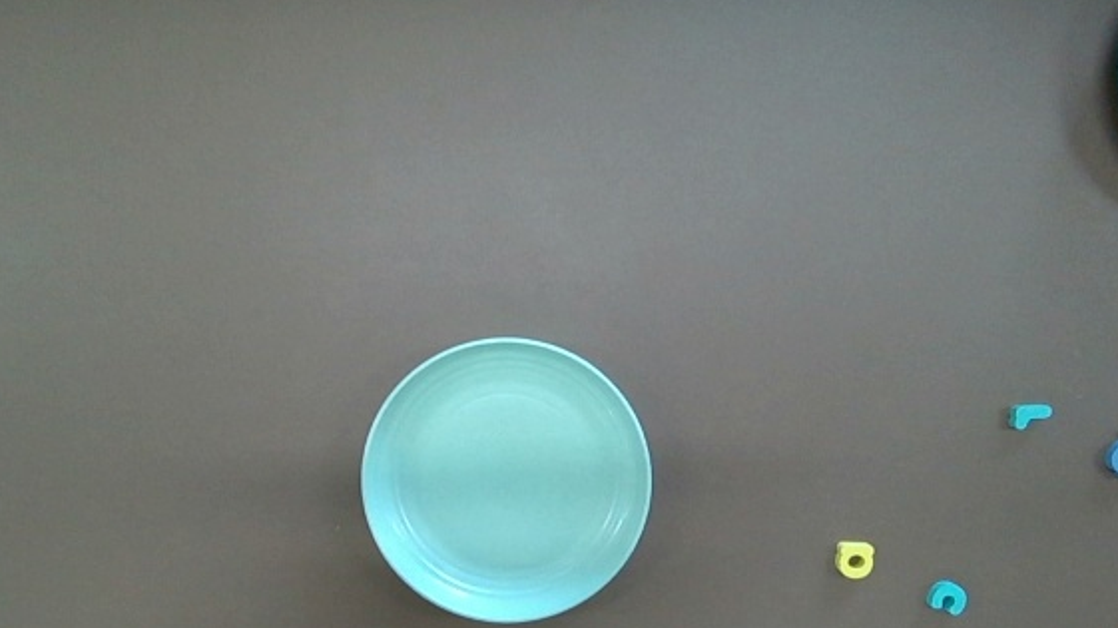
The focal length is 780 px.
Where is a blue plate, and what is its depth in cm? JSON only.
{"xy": [507, 465], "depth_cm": 54.7}
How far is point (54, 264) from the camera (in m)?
0.535
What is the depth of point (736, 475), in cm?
54.9
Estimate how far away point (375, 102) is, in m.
0.520
